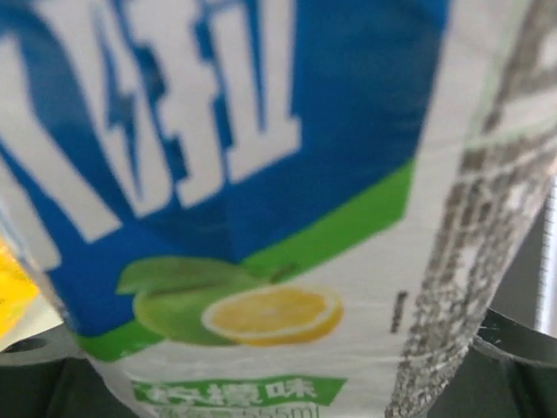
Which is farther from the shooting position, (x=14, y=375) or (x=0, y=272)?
(x=0, y=272)

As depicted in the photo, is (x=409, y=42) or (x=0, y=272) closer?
(x=409, y=42)

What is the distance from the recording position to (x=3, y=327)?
332 mm

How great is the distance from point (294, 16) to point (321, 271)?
0.107 feet

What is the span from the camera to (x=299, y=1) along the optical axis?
0.044 m

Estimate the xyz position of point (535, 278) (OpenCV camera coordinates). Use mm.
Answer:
(226, 61, 379)

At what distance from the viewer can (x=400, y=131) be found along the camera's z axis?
0.164ft

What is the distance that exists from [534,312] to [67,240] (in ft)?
1.349

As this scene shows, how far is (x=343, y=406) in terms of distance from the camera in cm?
7.9

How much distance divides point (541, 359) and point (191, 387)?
0.179 ft

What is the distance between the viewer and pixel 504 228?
0.193ft

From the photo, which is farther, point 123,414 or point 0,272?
point 0,272

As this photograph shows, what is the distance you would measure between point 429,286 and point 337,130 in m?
0.028

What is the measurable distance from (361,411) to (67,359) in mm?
50

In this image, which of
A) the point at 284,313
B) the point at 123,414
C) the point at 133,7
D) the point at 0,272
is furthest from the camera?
the point at 0,272

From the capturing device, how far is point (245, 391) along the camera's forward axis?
0.076 metres

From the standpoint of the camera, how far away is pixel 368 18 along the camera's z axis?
45 millimetres

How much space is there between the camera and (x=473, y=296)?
65 millimetres

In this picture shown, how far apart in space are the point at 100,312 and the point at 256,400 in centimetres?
3.1

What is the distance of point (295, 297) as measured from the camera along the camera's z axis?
6.4 cm

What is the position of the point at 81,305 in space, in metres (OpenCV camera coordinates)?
(-0.028, 0.014, 0.065)

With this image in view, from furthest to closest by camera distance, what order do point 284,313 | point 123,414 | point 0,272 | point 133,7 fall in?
point 0,272 → point 123,414 → point 284,313 → point 133,7

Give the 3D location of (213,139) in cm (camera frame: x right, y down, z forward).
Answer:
(-0.7, -0.8, 5.1)
